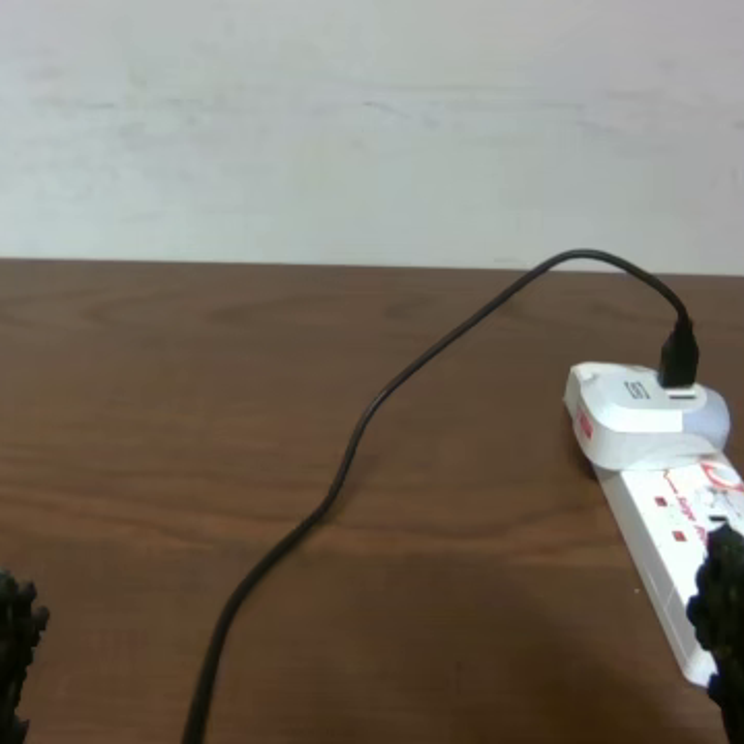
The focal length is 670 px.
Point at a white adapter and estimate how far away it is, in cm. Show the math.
Position in the image: (649, 430)
Edges: (622, 534), (741, 480)
Span in the image = sqrt((741 - 622)^2 + (534 - 480)^2) = 131 px
Real span ≈ 6.7 cm
Distance from the camera = focal length * real span / span in the image = 670 * 6.7 / 131 = 34.3 cm
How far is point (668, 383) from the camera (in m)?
0.337
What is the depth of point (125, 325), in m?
0.522
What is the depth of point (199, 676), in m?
0.266
